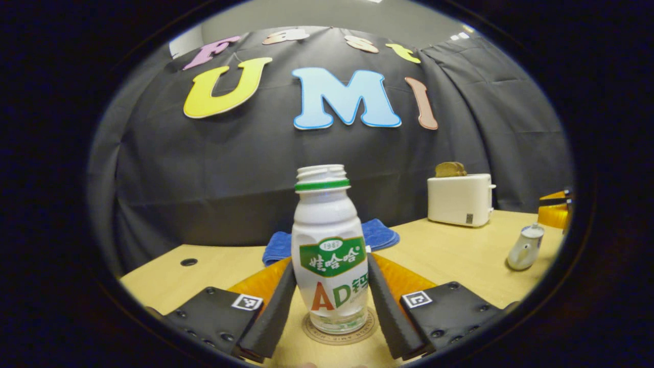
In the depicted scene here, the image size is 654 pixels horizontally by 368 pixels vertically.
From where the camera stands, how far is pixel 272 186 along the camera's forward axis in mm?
436

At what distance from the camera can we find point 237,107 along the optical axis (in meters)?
0.41

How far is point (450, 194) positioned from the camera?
0.40 m

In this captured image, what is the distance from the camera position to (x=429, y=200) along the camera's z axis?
19.40 inches

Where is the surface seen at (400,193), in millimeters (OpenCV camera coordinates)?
(251, 24, 517)

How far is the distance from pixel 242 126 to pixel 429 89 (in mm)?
886

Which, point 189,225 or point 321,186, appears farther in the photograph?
point 189,225

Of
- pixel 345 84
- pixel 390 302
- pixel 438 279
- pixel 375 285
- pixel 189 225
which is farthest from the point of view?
pixel 345 84

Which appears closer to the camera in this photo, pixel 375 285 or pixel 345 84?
pixel 375 285

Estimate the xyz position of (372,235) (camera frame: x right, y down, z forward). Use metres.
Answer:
(0.124, 0.151, 0.416)

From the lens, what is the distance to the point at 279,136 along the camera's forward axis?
0.44 meters

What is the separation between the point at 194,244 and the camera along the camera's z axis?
0.40 meters

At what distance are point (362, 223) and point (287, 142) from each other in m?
0.36

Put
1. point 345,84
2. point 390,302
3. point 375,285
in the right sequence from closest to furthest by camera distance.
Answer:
point 390,302 < point 375,285 < point 345,84

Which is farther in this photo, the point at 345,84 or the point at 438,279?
the point at 345,84

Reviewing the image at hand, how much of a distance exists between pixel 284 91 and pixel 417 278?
1.948 ft

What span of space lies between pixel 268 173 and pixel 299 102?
0.27 meters

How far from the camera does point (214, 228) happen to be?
412 millimetres

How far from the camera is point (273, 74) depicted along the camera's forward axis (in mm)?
431

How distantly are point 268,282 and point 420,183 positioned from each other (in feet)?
1.95

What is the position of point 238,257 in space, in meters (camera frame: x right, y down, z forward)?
(-0.246, 0.223, 0.371)

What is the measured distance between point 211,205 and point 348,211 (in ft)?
1.55

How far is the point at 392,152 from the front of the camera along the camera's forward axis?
0.51 meters
